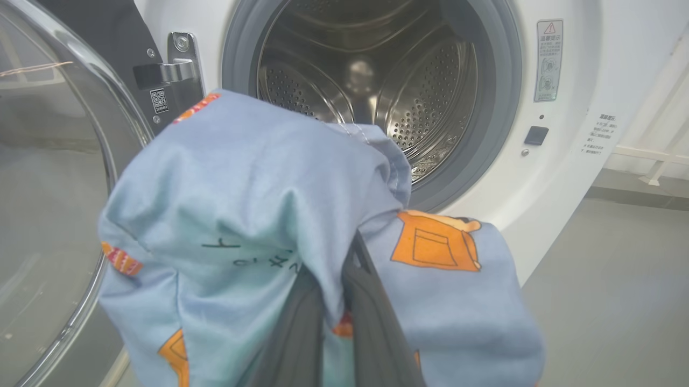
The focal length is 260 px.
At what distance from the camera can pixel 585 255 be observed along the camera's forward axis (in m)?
0.827

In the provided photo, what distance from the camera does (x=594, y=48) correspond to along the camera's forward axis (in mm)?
244

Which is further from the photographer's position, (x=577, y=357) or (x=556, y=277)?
(x=556, y=277)

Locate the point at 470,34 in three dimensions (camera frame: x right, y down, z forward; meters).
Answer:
(0.135, -0.160, 0.271)

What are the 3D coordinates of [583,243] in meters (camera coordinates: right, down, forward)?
(0.834, 0.197, 0.878)

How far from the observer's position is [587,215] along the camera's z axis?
103.3cm

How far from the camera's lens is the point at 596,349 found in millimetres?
553

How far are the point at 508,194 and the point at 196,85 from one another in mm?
402

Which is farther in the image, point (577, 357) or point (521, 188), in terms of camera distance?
point (577, 357)

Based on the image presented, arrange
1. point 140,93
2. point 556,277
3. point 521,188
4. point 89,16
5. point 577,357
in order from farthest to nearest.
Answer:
point 556,277 > point 577,357 > point 521,188 > point 140,93 > point 89,16

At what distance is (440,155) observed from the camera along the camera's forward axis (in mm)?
366

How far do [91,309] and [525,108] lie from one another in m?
0.450

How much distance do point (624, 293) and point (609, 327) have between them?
177mm

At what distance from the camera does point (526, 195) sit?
1.112 ft

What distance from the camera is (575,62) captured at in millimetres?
261

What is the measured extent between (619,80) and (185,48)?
44.4 cm

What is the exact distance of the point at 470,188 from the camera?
0.352 m
